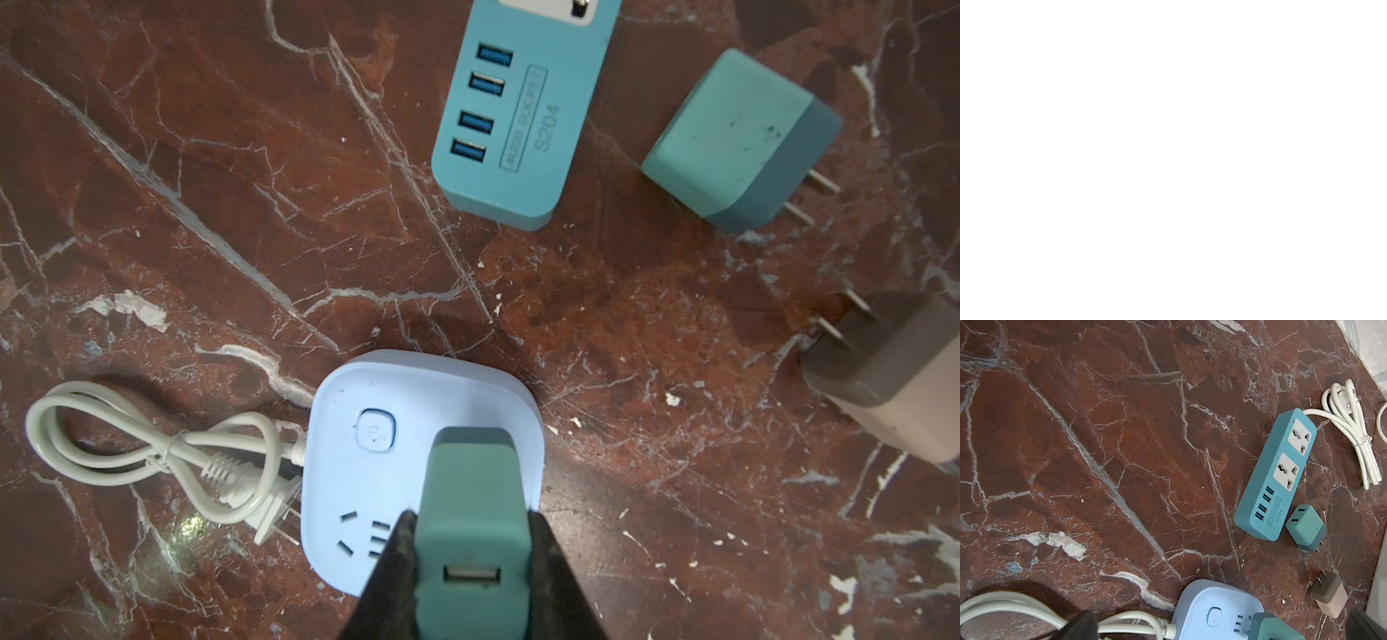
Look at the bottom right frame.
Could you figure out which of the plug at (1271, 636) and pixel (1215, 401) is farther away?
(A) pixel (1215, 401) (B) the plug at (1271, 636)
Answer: (A)
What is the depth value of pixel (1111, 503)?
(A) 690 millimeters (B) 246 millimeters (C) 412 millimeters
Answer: (B)
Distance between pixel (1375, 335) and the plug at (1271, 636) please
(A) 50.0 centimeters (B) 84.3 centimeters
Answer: (A)
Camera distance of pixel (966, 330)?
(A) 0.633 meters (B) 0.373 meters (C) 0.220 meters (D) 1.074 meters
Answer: (C)
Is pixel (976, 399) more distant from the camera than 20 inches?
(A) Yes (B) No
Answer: (B)
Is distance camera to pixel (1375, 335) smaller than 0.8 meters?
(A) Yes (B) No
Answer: (A)
